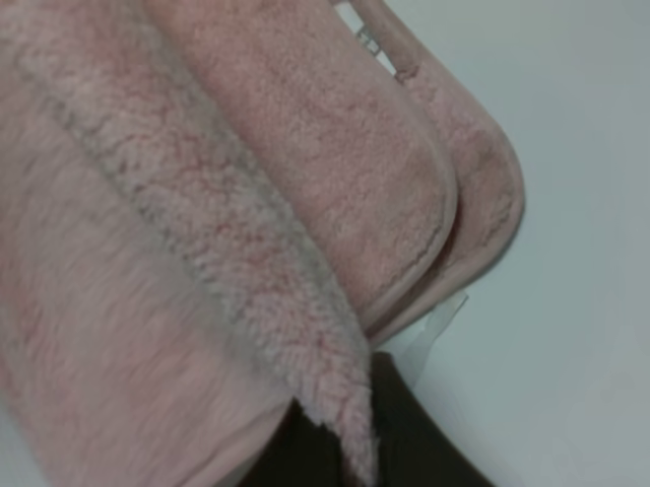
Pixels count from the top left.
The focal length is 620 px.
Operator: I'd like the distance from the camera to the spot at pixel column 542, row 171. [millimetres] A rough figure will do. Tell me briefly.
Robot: About 224 mm from the camera.
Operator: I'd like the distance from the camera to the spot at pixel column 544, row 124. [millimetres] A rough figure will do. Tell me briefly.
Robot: About 226 mm from the camera.
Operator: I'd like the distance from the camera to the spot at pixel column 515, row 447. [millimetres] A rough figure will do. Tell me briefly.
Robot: About 215 mm from the camera.
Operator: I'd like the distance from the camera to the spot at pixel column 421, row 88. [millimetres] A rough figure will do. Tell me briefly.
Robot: About 211 mm from the camera.
